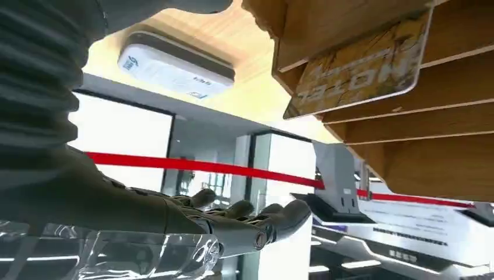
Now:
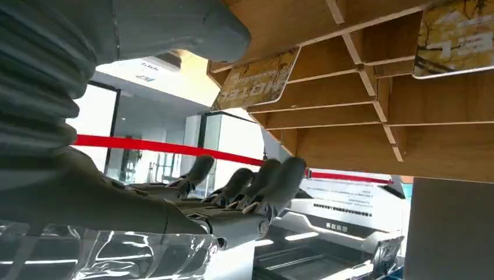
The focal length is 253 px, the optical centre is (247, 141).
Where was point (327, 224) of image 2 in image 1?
[391, 252]
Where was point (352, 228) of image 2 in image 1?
[423, 259]
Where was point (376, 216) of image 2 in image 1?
[453, 246]
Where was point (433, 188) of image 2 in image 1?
out of view
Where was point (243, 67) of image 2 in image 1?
[327, 57]
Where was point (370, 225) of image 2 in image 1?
[445, 256]
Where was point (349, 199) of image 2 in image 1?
[416, 225]
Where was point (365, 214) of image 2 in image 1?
[438, 242]
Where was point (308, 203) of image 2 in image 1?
[367, 228]
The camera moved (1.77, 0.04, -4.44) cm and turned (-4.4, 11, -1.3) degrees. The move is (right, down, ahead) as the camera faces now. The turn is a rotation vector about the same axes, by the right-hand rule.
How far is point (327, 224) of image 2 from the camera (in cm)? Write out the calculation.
Match in image 1: (391, 252)
Lens distortion: small
With the camera's turn undone = (391, 252) rotated by (4.4, -11, 1.3) degrees = (327, 224)
Parallax in x = 327 - 327 = 0 px, too small to triangulate
Depth ≈ 631.1 cm
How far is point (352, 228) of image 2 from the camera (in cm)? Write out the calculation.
Match in image 1: (423, 259)
Lens distortion: small
With the camera's turn undone = (423, 259) rotated by (4.4, -11, 1.3) degrees = (353, 229)
Parallax in x = 353 - 352 = 1 px, too small to triangulate
Depth ≈ 598.6 cm
